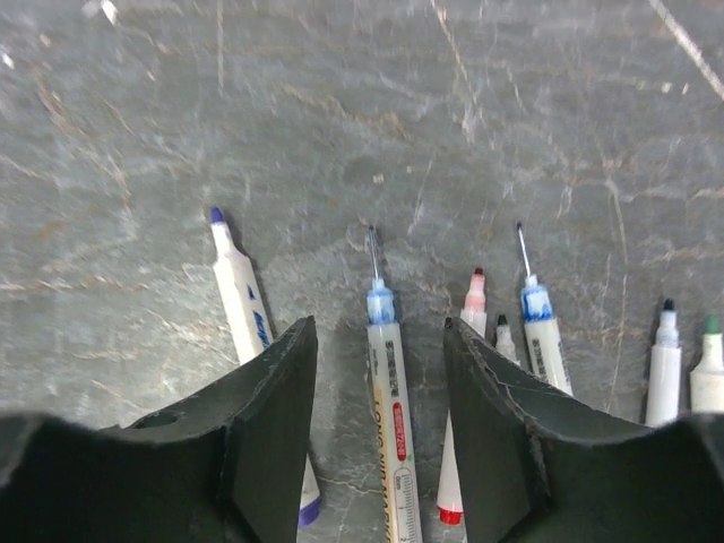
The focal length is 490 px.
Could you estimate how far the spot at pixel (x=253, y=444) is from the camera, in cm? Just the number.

7.8

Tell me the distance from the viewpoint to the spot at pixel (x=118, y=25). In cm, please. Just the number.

19.0

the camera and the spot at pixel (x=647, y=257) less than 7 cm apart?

no

